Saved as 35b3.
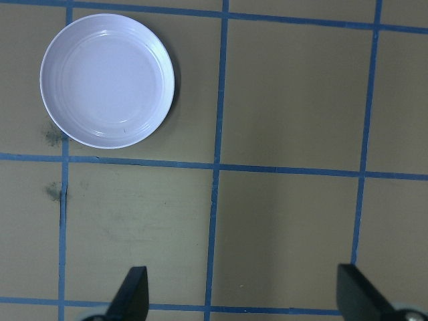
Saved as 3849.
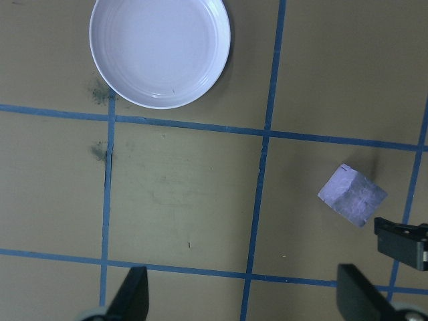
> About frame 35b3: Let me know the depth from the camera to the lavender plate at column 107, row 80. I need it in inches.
Roughly 18.9in
